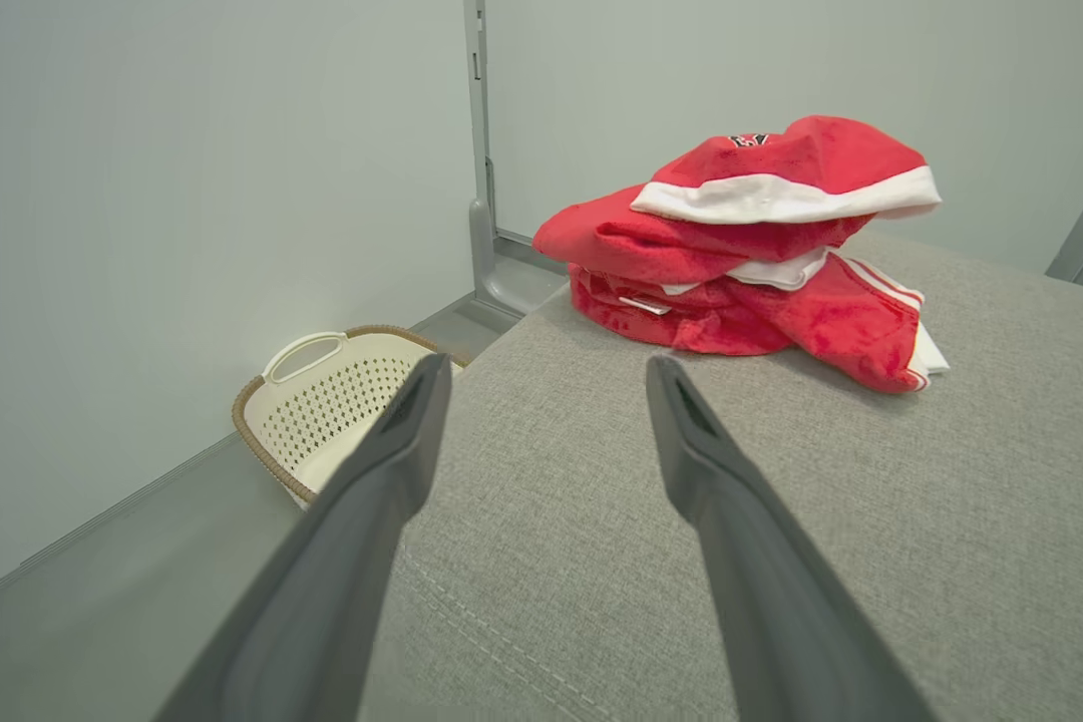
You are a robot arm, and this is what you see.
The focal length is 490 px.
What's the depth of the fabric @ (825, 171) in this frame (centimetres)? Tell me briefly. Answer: That's 27.3 cm.
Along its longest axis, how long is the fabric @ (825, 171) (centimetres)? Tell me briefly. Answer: Roughly 14.9 cm at its longest.
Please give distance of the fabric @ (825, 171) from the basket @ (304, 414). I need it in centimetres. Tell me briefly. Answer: Looks like 65.1 cm.
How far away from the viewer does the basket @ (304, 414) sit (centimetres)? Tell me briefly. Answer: Roughly 66.8 cm from the viewpoint.
